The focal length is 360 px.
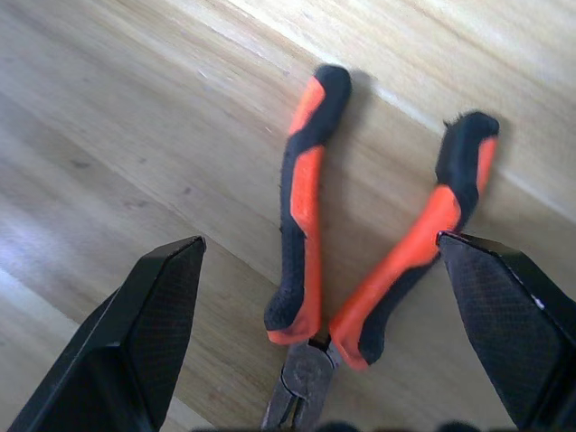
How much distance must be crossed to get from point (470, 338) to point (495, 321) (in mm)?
13

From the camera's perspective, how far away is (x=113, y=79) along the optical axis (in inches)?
5.41

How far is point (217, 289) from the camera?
131 millimetres

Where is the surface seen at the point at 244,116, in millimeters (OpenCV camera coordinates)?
(-17, -38, 135)

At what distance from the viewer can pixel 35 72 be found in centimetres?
13.8

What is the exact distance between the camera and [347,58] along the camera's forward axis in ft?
0.45

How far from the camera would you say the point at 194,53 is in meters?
0.14

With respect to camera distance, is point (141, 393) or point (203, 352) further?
point (203, 352)

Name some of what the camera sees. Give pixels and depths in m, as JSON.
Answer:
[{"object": "orange-and-black pliers", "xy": [311, 226], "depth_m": 0.118}]

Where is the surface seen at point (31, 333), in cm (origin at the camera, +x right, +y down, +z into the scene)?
(-9.8, 4.5, 13.3)

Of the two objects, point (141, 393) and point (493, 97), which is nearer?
point (141, 393)

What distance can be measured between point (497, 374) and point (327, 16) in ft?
0.43

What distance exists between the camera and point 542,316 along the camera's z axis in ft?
0.21

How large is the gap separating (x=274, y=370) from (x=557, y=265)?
11.0cm

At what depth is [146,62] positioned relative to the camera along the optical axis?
13.8cm

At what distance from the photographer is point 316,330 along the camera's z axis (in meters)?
0.12

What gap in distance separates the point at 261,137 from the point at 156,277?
7.7 cm
